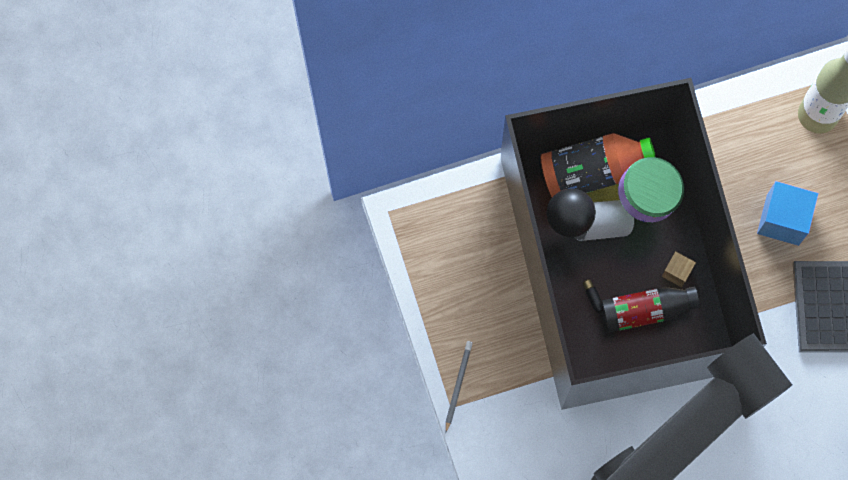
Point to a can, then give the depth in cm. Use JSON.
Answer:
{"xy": [651, 189], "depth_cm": 213.4}

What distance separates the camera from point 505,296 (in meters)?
2.228

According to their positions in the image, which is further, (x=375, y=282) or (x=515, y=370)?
(x=375, y=282)

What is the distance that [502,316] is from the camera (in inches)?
87.39

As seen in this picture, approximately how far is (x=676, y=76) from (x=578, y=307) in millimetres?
913

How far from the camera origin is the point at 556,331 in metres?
2.056

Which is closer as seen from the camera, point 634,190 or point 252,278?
point 634,190

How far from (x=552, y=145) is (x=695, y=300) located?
12.10 inches

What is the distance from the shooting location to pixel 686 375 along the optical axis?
2131mm

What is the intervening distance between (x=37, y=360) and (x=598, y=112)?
1.288m

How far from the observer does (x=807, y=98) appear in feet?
7.362

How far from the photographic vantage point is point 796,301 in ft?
7.260

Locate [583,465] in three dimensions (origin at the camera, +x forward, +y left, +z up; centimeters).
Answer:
(215.9, -21.9, -31.0)

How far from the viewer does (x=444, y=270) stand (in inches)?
88.18

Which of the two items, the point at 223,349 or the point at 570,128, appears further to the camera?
the point at 223,349

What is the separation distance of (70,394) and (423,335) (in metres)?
0.970

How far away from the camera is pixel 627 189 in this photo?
212.9 centimetres

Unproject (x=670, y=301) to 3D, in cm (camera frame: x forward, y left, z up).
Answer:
(215.9, -33.9, -8.4)
